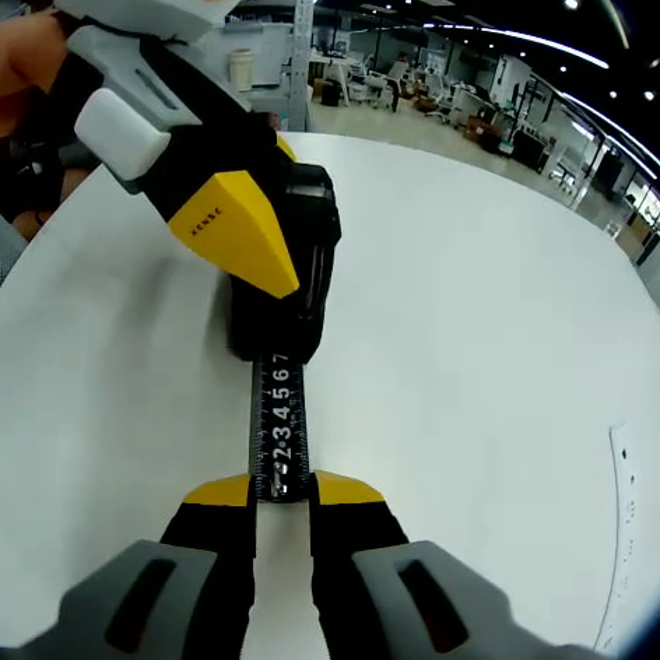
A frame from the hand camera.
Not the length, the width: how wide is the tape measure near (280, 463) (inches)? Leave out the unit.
0.9
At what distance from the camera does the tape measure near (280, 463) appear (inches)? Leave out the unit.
4.5
